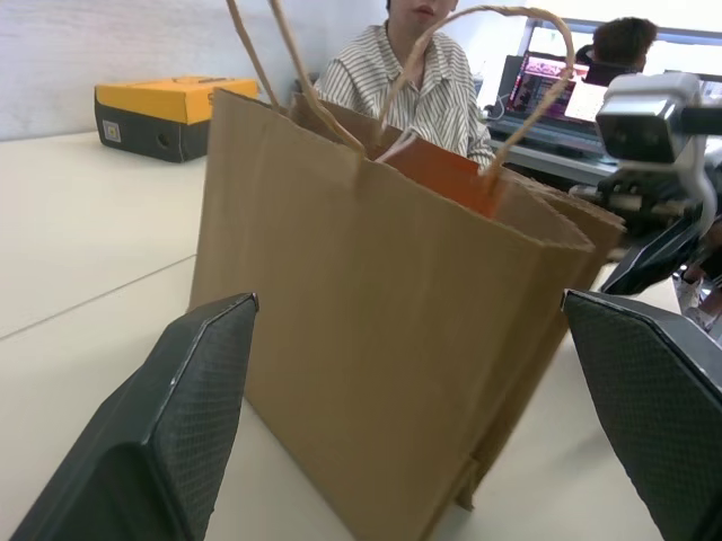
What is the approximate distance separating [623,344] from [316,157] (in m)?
0.133

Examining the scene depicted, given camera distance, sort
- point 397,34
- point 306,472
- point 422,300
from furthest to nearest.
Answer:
point 397,34, point 306,472, point 422,300

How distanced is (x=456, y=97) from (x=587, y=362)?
3.654ft

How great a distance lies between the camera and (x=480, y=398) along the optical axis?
0.144 metres

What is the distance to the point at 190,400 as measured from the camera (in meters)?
0.065

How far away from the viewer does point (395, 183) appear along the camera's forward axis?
15.3 cm

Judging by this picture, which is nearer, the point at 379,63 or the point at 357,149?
the point at 357,149

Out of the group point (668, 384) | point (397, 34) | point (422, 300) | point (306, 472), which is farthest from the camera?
point (397, 34)

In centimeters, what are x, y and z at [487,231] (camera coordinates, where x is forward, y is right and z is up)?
(13.0, 3.8, 1.2)

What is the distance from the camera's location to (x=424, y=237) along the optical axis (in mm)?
148

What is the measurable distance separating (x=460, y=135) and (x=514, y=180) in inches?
37.75

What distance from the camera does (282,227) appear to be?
7.92 inches

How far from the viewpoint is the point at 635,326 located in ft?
0.246

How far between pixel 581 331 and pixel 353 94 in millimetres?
1027

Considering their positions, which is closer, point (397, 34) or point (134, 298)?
point (134, 298)

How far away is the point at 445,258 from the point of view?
143 millimetres

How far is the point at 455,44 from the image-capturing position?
111.1 centimetres

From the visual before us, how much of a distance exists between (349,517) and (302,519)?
2.2 cm

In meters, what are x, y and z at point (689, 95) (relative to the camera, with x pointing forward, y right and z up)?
(0.234, 0.177, 0.094)

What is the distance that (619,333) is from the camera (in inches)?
3.14

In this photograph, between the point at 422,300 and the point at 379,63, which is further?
the point at 379,63

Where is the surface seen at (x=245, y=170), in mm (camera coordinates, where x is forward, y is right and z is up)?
(217, -55, 49)

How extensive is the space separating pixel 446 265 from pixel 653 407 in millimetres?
79
